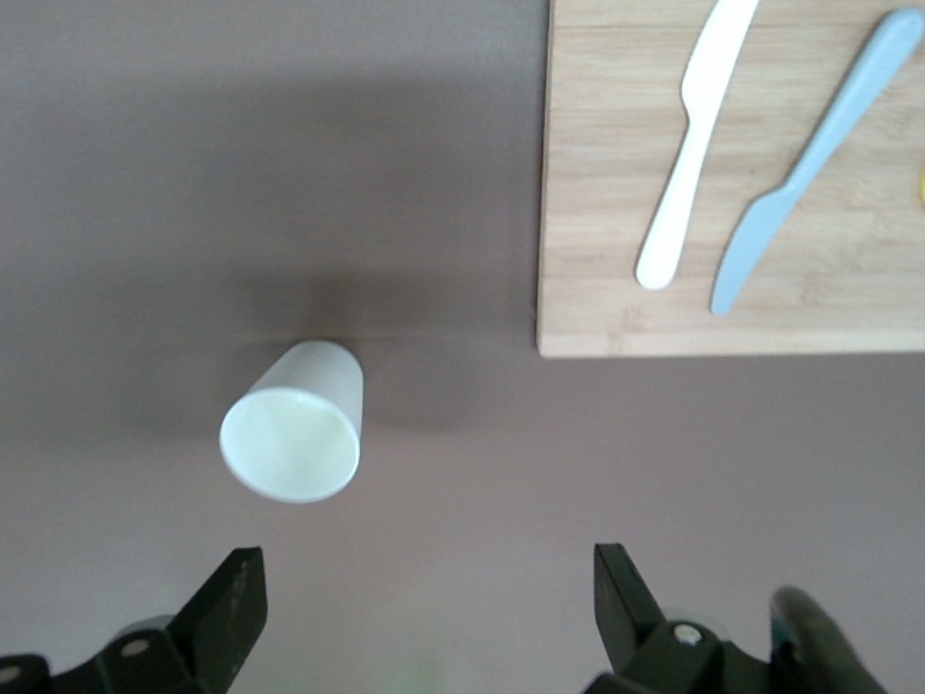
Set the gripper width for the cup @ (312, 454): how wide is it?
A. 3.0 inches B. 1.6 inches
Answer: A
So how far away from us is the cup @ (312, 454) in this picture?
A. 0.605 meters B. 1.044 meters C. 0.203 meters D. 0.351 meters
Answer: D
